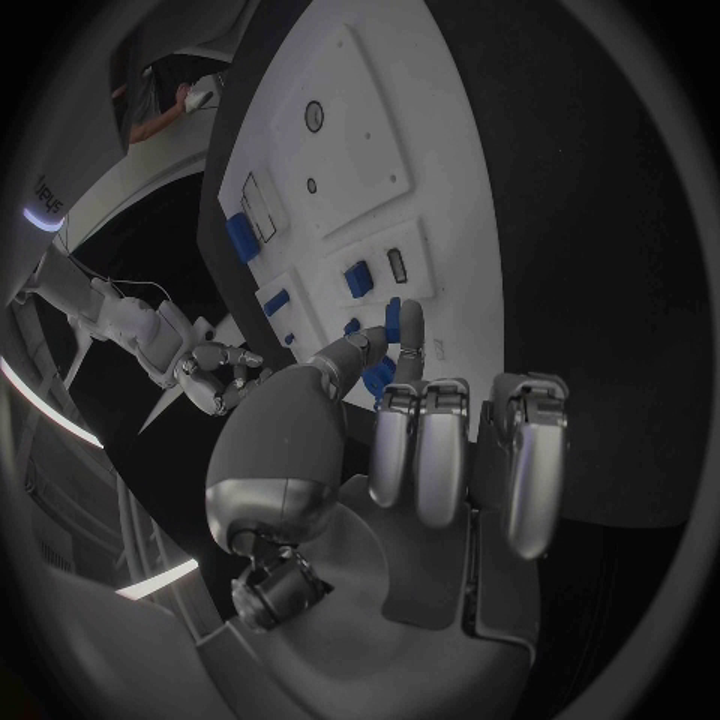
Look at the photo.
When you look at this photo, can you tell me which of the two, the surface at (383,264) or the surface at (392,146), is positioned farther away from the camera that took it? The surface at (383,264).
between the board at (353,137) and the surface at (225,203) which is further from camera The surface at (225,203).
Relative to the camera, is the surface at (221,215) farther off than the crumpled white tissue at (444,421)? I don't see any crumpled white tissue in this image.
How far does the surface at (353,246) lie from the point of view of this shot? ~16.4 centimetres.
